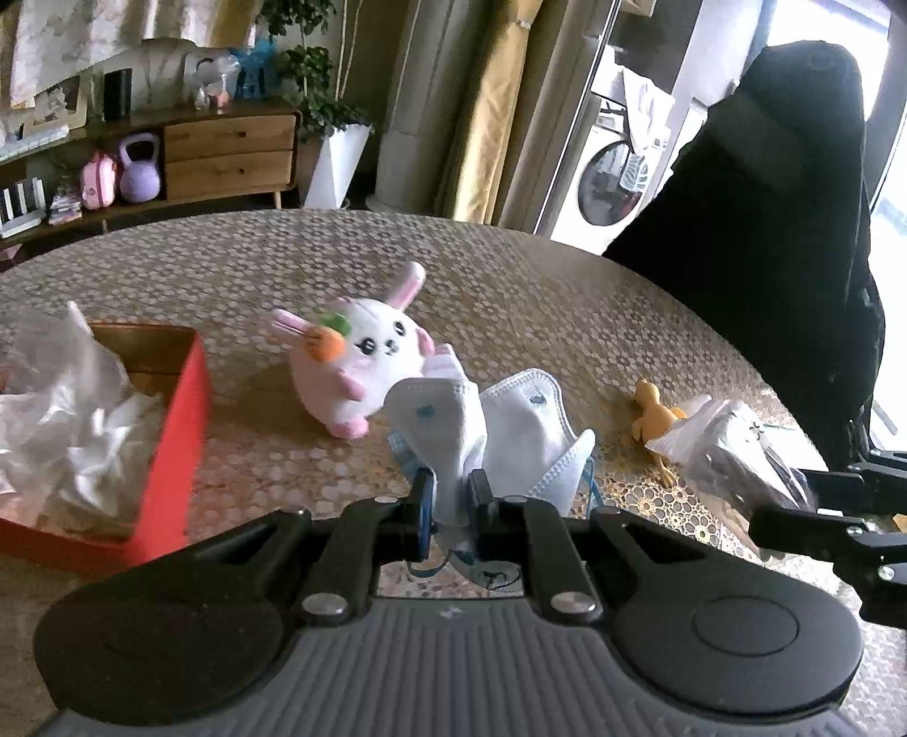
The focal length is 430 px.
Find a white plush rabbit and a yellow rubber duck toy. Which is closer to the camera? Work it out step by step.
White plush rabbit: pixel (363, 357), depth ≈ 28.7 cm
Yellow rubber duck toy: pixel (652, 419), depth ≈ 38.6 cm
Compare the depths: 28.7 < 38.6
Answer: white plush rabbit
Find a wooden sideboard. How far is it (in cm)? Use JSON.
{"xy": [227, 153], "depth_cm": 123.3}
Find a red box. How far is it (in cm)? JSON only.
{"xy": [176, 431], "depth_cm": 22.9}
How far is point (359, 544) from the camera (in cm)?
7.7
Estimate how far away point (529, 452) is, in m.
0.164
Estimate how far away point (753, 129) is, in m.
0.595
